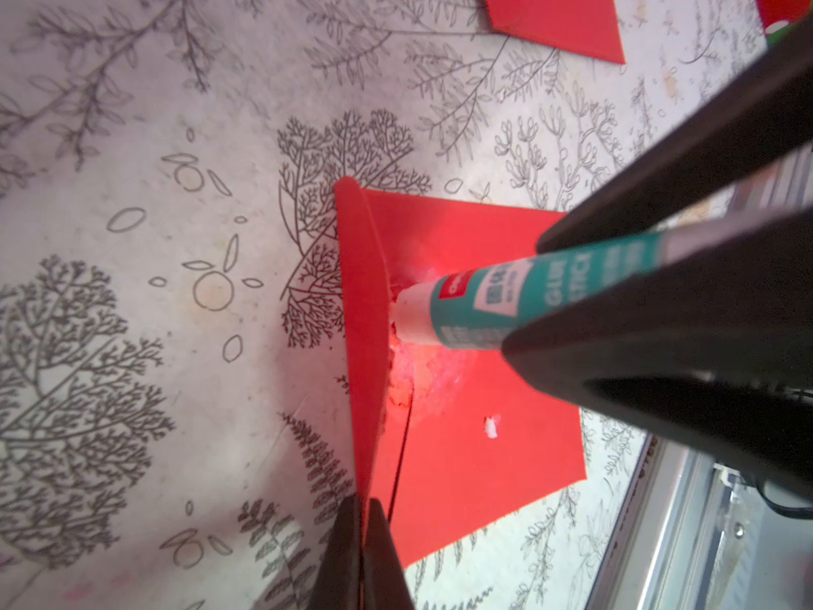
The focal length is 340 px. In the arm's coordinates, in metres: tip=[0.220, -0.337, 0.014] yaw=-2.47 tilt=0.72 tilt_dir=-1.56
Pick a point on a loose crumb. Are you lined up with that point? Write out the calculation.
Loose crumb: at (490, 427)
Going straight down, the gripper lands at: (364, 504)
Gap right in the image ≈ 0.050 m
Gap up in the image ≈ 0.015 m
Image right, in the arm's axes = (cos(yaw), sin(yaw)) = (cos(-2.47), sin(-2.47)) = (-0.783, -0.622)
Image up, in the arm's axes = (-sin(yaw), cos(yaw)) = (0.622, -0.783)
Move = gap right × image right + gap up × image up = 0.050 × (-0.783, -0.622) + 0.015 × (0.622, -0.783) = (-0.030, -0.043) m
New position = tip + move = (0.220, -0.337) + (-0.030, -0.043) = (0.190, -0.380) m
Length of the move = √((-0.030)² + (-0.043)²) = 0.052 m
Lined up (within 0.02 m)? 0.052 ≥ 0.02, so no
